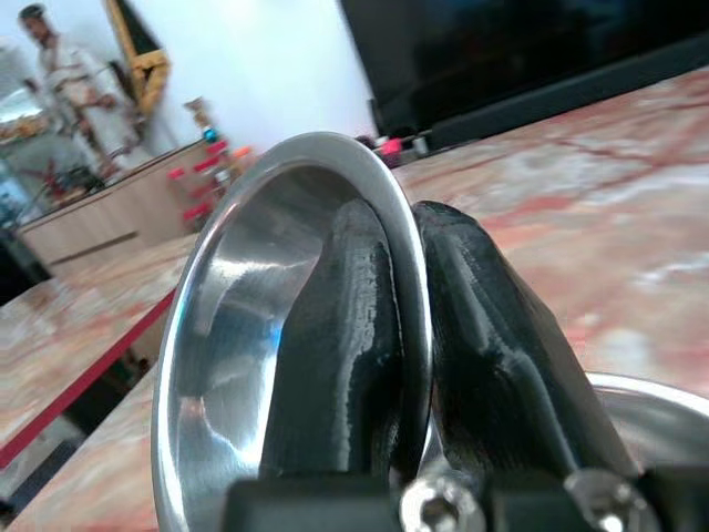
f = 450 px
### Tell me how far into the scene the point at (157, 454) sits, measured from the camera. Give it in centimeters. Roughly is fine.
Roughly 14 centimeters from the viewpoint.

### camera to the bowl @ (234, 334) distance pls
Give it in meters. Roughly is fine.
It's 0.16 meters away.

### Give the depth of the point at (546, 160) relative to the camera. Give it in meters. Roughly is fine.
About 0.60 meters.

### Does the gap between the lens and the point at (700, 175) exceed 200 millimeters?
Yep.

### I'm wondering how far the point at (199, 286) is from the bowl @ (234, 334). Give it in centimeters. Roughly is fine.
About 2 centimeters.

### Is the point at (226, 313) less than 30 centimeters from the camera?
Yep.

